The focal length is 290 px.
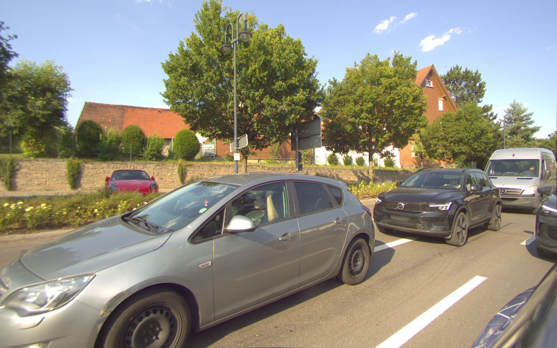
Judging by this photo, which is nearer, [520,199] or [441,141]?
[520,199]

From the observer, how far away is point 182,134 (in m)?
22.5

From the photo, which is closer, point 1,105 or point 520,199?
point 520,199

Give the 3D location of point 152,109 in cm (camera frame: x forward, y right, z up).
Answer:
(4258, -1808, 873)

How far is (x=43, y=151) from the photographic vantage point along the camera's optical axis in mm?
19167

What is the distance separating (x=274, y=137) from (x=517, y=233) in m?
9.11

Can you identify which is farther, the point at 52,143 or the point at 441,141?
the point at 441,141

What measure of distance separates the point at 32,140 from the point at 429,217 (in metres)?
23.1

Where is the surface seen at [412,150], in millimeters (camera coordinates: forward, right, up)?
(33400, 16002, 2199)

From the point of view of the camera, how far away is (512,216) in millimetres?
9924

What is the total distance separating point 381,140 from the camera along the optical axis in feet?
58.7

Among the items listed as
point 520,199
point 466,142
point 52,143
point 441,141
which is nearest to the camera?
point 520,199

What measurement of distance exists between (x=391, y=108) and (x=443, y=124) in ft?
29.2

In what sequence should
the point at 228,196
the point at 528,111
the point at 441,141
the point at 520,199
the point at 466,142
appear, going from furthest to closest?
1. the point at 528,111
2. the point at 466,142
3. the point at 441,141
4. the point at 520,199
5. the point at 228,196

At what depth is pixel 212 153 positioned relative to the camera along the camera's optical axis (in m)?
25.9

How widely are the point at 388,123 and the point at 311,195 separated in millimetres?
16334

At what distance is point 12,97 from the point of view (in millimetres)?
16199

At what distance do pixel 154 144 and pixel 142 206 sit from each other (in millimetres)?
19944

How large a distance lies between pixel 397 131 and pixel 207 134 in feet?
46.3

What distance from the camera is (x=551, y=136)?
38.7 m

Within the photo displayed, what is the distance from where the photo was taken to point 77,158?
19.9 m

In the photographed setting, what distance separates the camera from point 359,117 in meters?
16.7

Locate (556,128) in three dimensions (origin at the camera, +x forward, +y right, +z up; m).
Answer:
(38.26, 37.48, 5.40)
